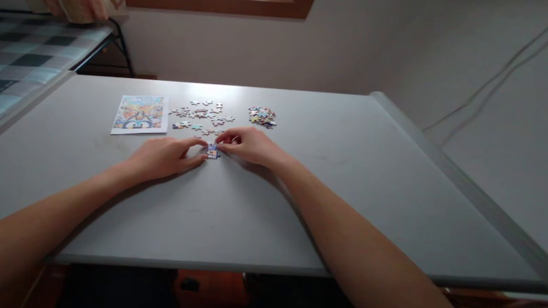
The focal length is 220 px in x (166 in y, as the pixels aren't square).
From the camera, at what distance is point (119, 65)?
0.915 m

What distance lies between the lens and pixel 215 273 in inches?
32.84

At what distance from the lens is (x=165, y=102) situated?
0.427 m

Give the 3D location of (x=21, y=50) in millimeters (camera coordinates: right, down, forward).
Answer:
(-923, -497, 523)

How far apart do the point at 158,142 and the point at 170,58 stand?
1172 millimetres

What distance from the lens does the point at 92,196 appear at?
0.773 feet

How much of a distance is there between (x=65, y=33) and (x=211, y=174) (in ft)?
3.597

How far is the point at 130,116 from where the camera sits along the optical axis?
375 millimetres

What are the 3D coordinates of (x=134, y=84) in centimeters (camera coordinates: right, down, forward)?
(-33.6, -22.2, 44.3)

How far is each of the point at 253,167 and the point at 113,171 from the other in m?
0.217

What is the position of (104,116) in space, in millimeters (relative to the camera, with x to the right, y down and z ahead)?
(-332, -94, 355)

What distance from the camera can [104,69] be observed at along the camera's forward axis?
816 millimetres

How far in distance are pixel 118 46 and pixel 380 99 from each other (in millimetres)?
1172

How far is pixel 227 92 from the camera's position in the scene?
19.79 inches

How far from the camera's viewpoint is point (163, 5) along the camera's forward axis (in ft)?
2.682

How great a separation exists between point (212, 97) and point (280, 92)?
0.571 feet

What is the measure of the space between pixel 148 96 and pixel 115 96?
7.4 cm

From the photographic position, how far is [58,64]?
0.547 meters
